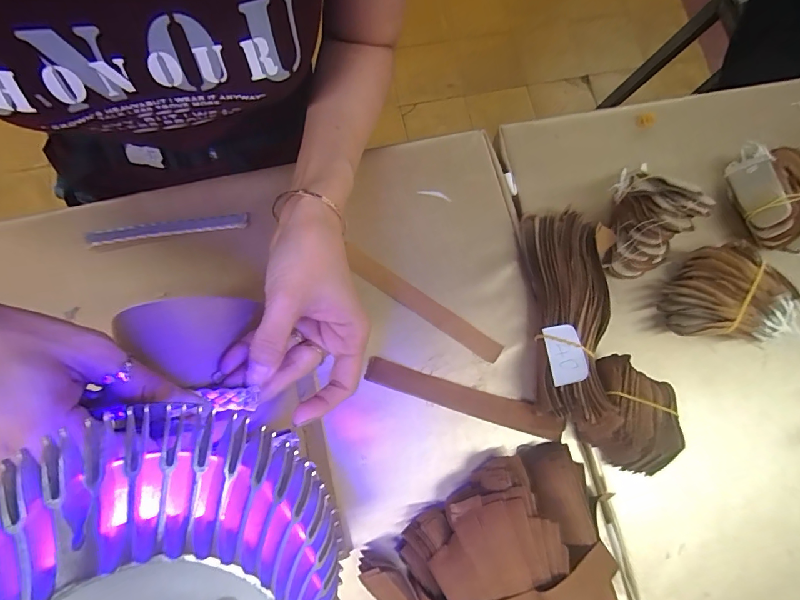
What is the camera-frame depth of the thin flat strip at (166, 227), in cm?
37.6
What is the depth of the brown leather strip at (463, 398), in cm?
35.4
